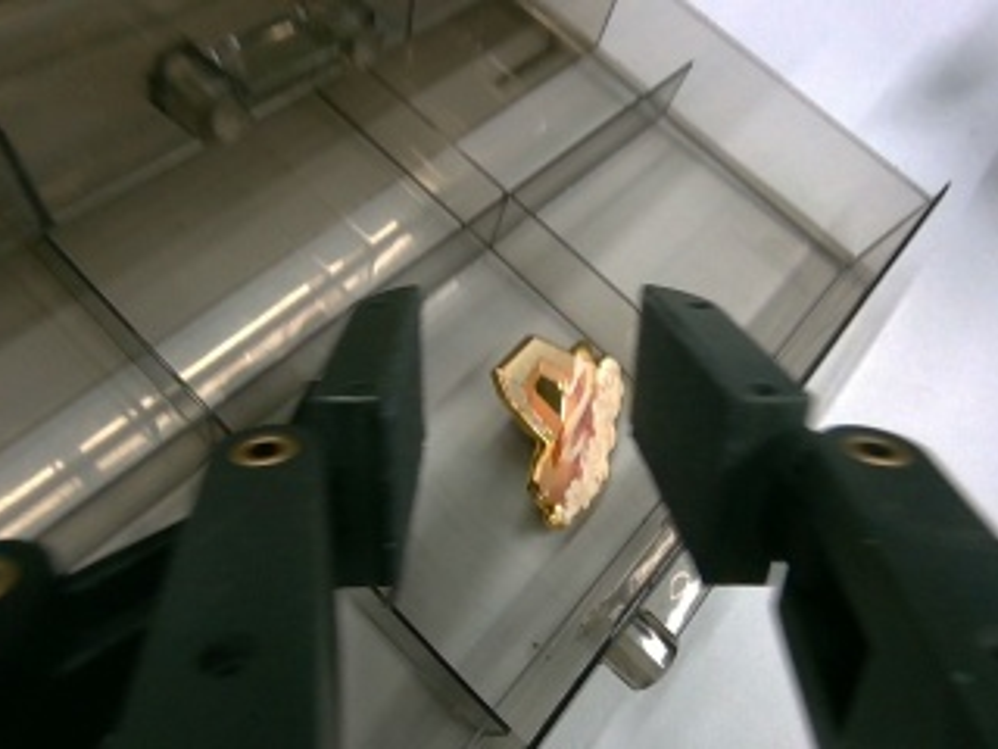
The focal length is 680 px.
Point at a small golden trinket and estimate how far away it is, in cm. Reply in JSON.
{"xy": [559, 385], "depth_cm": 13.0}
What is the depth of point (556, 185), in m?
0.17
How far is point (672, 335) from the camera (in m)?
0.09
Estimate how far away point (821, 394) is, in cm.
15.8
